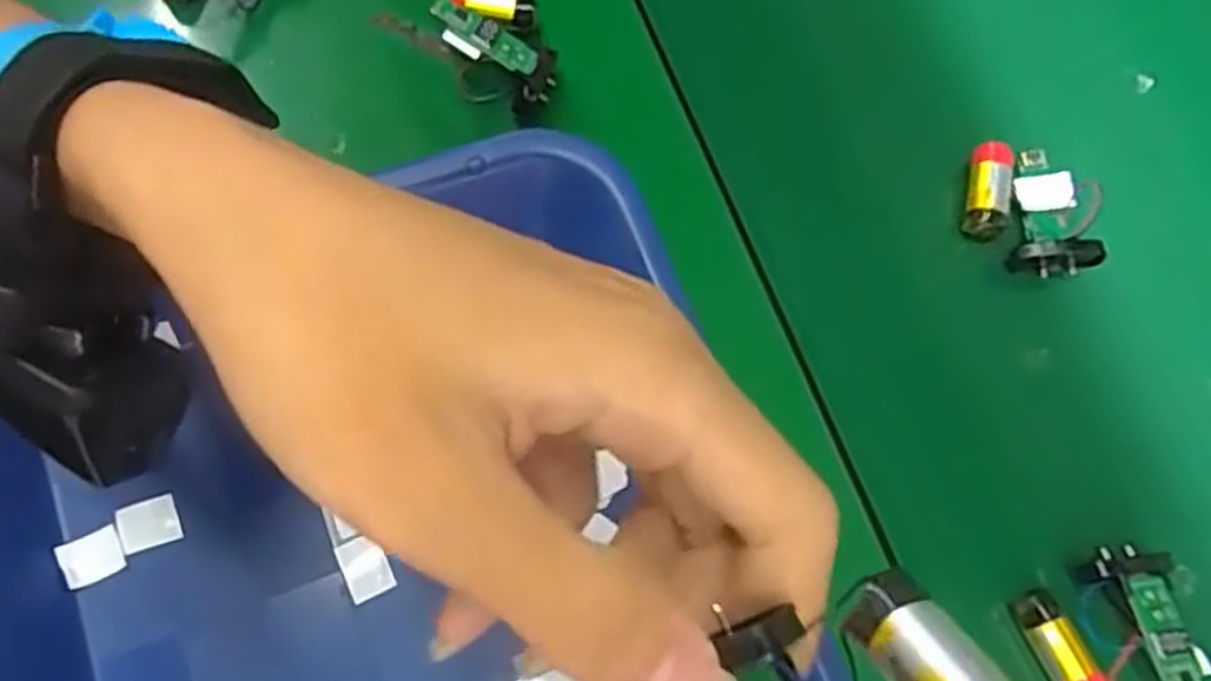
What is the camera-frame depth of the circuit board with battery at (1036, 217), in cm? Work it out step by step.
Opposite edges: (959, 209), (1099, 209)
Physical size across the view ~ 5.6 cm
Apparent size = 1099 - 959 = 140 px
Focal length ~ 930 px
Distance from the camera = focal length * physical size / apparent size = 930 * 5.6 / 140 = 37.2 cm
